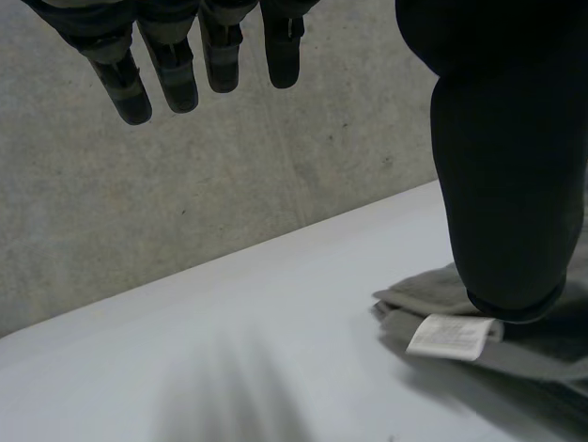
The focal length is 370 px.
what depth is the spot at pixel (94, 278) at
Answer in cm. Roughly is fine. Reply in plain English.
Close to 62 cm.

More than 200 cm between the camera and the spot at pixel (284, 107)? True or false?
false

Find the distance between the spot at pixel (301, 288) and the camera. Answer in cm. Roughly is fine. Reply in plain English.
43 cm, roughly.

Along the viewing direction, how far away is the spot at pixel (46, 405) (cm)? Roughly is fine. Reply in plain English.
The depth is 34 cm.

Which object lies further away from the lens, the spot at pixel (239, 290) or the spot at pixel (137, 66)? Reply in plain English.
The spot at pixel (137, 66) sits farther back.

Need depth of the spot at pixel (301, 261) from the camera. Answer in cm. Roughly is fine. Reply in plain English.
Its depth is about 53 cm.

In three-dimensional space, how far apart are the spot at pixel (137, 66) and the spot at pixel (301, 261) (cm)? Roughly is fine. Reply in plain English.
Just about 41 cm.

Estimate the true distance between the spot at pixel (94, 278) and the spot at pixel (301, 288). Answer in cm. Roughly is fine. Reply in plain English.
They're about 39 cm apart.

